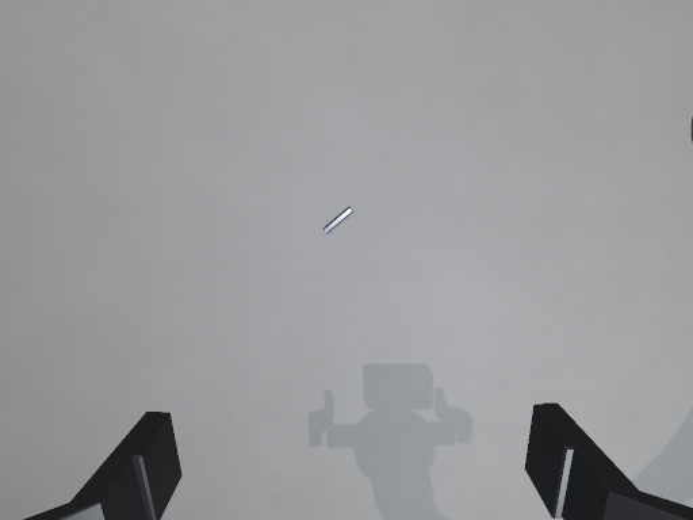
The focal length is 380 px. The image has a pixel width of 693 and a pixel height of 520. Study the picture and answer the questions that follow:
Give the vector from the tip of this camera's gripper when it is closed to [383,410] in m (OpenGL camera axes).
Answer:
(0.042, -0.125, -0.331)

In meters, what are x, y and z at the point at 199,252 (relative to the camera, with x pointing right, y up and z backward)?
(-0.148, 0.008, -0.379)

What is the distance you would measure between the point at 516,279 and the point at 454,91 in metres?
0.197

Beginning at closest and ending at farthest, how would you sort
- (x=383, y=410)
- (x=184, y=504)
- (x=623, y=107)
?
1. (x=623, y=107)
2. (x=383, y=410)
3. (x=184, y=504)

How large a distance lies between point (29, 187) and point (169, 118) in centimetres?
15.5

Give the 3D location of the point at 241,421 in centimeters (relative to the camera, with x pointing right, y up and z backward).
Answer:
(-12.3, -19.0, -44.0)

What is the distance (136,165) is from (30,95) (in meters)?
0.104

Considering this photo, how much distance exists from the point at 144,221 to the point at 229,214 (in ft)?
0.277

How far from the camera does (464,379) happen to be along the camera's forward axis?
42.7cm

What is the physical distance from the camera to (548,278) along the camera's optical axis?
0.392 m

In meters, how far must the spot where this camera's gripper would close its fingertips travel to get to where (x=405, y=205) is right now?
0.287

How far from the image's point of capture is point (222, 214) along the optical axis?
368 millimetres

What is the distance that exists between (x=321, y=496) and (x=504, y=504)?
235 mm

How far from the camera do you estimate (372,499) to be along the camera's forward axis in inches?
18.77

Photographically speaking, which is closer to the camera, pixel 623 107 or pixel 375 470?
pixel 623 107

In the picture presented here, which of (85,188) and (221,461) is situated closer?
(85,188)

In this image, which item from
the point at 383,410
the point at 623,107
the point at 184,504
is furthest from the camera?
the point at 184,504

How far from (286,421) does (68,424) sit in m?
0.254

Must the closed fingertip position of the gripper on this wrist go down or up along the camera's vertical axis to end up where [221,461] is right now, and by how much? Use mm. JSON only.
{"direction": "down", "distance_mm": 193}

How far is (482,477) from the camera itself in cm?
46.8

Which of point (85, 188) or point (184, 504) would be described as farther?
point (184, 504)

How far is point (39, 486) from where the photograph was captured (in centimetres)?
46.5

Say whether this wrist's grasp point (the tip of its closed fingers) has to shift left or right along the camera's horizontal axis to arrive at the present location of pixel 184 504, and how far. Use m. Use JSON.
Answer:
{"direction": "left", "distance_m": 0.207}

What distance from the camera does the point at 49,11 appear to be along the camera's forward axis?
0.316 m

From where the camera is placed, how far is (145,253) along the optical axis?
0.379 m

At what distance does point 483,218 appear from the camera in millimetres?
372

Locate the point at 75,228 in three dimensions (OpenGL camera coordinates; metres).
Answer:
(-0.268, 0.031, -0.371)
